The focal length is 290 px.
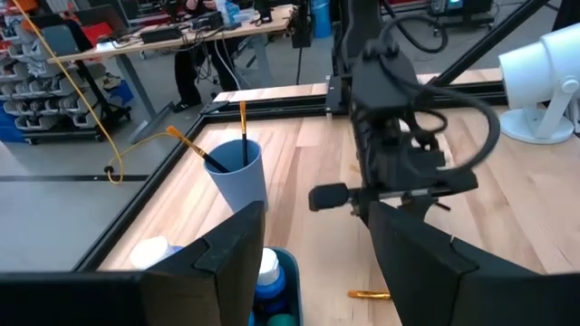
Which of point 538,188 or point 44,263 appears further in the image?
point 44,263

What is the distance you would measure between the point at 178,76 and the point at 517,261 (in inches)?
113.68

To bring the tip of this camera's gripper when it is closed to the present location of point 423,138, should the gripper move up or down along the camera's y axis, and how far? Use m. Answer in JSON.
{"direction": "up", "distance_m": 0.047}

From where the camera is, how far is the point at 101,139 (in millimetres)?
2717

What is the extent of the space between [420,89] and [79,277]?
28.7 centimetres

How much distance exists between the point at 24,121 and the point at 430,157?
3739 mm

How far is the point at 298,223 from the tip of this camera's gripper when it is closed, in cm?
32.8

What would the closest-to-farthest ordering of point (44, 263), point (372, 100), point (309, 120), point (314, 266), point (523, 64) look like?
point (372, 100) → point (314, 266) → point (523, 64) → point (309, 120) → point (44, 263)

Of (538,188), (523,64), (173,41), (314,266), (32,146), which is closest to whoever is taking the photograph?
(314,266)

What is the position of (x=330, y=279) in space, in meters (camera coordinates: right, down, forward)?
(0.046, 0.137, 0.352)

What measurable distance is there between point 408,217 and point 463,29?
13.588ft

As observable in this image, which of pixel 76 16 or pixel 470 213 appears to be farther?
pixel 76 16

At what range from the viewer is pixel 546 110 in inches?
18.35

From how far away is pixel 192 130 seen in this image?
0.688 m

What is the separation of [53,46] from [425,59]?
3191mm

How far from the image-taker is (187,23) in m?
2.008

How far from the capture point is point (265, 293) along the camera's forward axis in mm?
271

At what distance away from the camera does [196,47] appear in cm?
208.3

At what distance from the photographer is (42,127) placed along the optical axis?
2788mm

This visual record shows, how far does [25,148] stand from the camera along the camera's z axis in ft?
9.505

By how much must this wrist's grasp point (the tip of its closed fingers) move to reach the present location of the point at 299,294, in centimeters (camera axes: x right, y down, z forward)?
(-0.3, 10.5, 17.1)

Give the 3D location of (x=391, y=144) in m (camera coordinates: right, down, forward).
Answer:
(0.102, -0.022, 0.303)

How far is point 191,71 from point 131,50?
719 mm

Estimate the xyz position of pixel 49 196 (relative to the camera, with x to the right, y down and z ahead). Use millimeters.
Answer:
(-1809, 227, 2160)

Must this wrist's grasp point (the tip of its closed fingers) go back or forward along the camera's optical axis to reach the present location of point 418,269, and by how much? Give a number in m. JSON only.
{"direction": "back", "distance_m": 0.037}

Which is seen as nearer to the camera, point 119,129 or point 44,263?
point 44,263

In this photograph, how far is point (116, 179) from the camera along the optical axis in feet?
7.219
